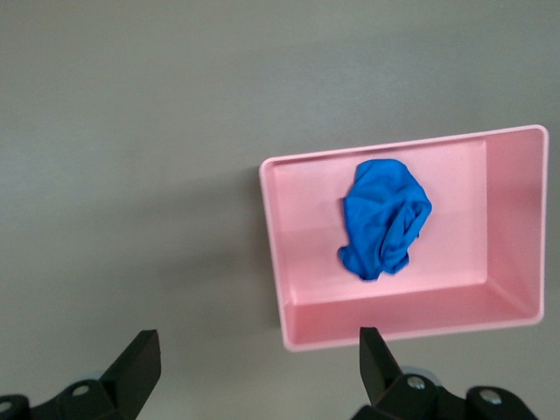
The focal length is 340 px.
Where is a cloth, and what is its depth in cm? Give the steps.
Position in the image: (386, 219)
Opposite edges: (356, 274), (404, 166)
Size in pixels = sqrt((404 - 356)^2 + (274 - 166)^2) = 118 px
Real size: about 16.5 cm
Depth = focal length * real size / size in pixels = 340 * 16.5 / 118 = 47.5 cm
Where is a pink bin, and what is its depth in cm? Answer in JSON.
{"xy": [302, 254], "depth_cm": 50.1}
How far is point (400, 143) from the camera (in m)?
0.38
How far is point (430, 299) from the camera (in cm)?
48.6
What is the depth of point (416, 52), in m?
0.44
